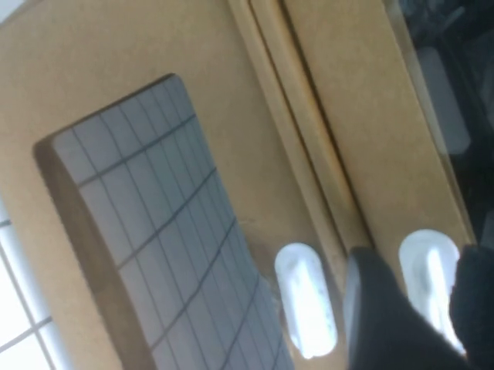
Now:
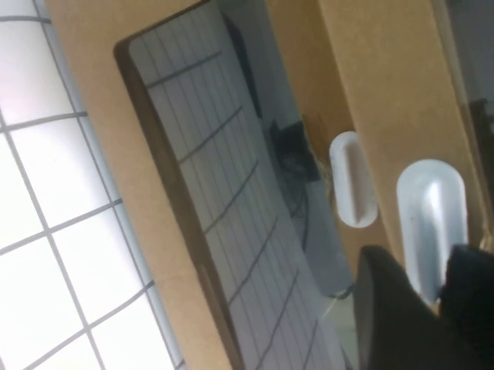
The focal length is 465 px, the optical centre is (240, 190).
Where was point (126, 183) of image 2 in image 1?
[55, 295]
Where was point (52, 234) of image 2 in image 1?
out of view
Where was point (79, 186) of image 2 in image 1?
out of view
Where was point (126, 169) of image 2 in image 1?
[53, 280]
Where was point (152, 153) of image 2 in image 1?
[80, 264]
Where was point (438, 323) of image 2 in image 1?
on the gripper
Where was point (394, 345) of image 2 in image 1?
on the gripper
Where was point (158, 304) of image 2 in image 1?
out of view
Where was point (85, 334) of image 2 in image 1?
out of view
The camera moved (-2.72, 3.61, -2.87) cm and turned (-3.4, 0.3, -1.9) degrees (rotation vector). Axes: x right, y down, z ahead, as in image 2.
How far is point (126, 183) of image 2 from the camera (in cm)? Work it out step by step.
In image 1: (55, 295)
Lens distortion: small
Corrected for the turn = (55, 295) rotated by (3.4, -0.3, 1.9) degrees = (51, 260)
Disparity in y = 260 − 183 = 77 px
Pixels from centre = 260 − 190 = 70 px
Depth = (focal length × move down − pixels from centre × move ahead) / disparity = (465 × 3.61 − 70 × (-2.87)) / 77 = (1678.65 − (-200.9)) / 77 = 1879.55 / 77 = 24.4 cm
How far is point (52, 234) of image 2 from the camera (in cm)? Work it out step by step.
In image 1: out of view, so can't triangulate
Depth by eye ≈ 21.5 cm
